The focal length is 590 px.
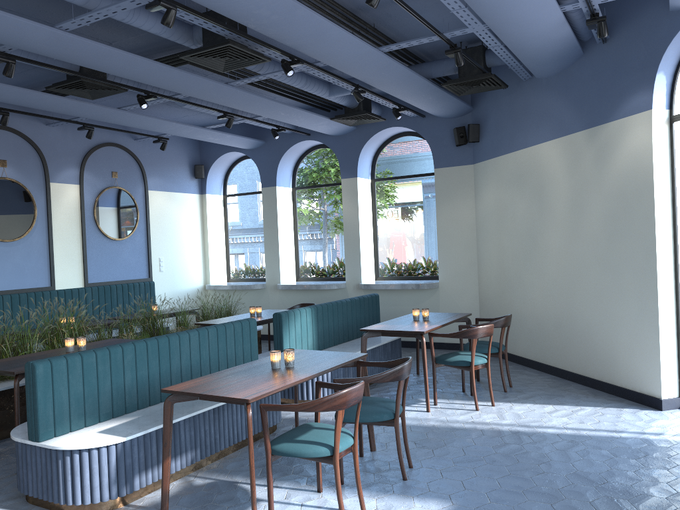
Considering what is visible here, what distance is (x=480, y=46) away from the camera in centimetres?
667

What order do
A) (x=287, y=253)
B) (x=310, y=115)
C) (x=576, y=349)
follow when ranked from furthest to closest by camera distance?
1. (x=287, y=253)
2. (x=310, y=115)
3. (x=576, y=349)

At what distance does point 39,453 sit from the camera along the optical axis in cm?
370

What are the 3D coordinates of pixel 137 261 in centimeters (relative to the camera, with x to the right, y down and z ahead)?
(-332, 10, 968)

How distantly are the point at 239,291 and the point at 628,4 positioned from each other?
24.6 feet

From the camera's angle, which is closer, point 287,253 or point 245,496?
point 245,496

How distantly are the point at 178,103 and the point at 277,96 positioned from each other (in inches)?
66.7

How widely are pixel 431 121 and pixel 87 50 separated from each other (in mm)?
5025

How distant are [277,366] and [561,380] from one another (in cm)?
380

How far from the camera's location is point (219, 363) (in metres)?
5.07

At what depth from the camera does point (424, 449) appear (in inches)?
178

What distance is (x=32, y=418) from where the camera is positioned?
367 cm

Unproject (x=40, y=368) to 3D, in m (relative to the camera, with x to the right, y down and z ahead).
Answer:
(-1.86, 0.70, 3.66)

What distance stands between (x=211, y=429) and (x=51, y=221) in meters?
5.36

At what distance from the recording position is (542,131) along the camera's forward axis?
6794 mm

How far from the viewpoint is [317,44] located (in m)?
5.22

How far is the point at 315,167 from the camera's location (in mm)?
10338

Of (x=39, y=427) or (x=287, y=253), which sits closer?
(x=39, y=427)

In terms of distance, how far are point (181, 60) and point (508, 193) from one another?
14.1 feet

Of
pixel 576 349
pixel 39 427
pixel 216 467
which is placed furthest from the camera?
pixel 576 349

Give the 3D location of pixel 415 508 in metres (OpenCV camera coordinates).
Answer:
(0.45, 1.52, 3.52)

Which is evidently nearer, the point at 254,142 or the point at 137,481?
the point at 137,481

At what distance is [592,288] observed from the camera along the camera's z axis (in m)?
6.08
